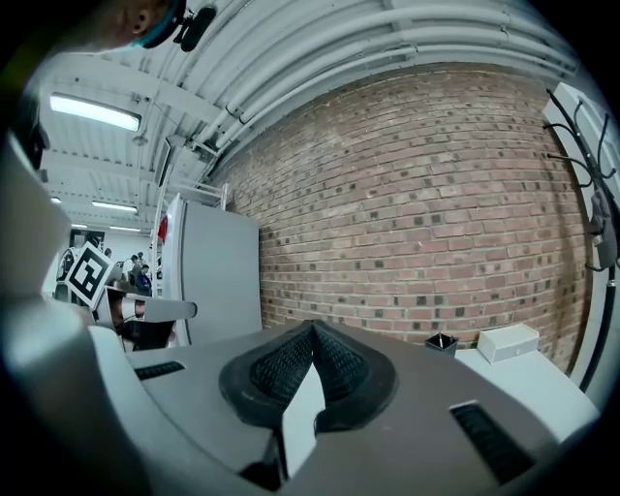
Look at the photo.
> i need the depth for the spot at (311, 123)
Roughly is fine. Answer in a sentence.
The camera sees the spot at (311, 123) at a depth of 914 mm.
> Camera-to-spot at (203, 196) range? Roughly is fine. Answer in a sentence.
The estimated depth of the spot at (203, 196) from the camera is 1237 mm.
> Check if the spot at (218, 142) is closer to camera than the spot at (404, 328).
Nope
